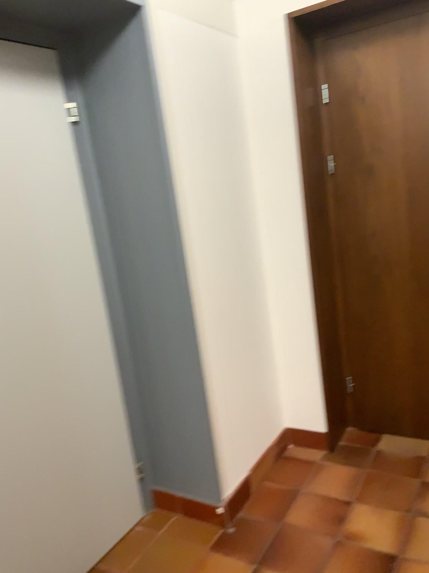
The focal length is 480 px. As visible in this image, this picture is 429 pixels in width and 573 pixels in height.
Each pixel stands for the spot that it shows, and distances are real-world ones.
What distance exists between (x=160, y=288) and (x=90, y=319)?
1.05 feet

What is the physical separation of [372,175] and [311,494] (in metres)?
1.58

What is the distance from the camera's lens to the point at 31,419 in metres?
1.76

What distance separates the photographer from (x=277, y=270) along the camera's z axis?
2561mm

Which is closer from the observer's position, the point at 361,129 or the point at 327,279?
the point at 361,129

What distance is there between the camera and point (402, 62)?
7.33 ft

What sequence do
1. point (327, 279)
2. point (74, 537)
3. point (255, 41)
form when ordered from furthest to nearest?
point (327, 279)
point (255, 41)
point (74, 537)

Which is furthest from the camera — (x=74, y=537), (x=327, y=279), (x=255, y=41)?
(x=327, y=279)

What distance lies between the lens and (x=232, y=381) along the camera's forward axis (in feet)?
7.34

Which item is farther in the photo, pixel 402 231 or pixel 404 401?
pixel 404 401

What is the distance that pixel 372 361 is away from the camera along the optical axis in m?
2.68

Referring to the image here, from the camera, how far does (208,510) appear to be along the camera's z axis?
2.24m

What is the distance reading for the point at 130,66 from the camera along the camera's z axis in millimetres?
1861

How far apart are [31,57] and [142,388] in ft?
4.76

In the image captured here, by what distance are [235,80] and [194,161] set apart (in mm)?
582

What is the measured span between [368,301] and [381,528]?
3.61 ft

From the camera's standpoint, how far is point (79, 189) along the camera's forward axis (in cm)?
196

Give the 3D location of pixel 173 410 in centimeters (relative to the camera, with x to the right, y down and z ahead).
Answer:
(-19, 57, 222)

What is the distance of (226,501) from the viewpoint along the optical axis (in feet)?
7.36

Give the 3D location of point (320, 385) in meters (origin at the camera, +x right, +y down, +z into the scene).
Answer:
(0.57, 0.54, 2.62)

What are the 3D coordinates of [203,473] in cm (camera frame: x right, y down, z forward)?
(-5, 85, 221)

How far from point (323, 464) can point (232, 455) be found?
0.55 metres

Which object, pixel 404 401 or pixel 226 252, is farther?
pixel 404 401
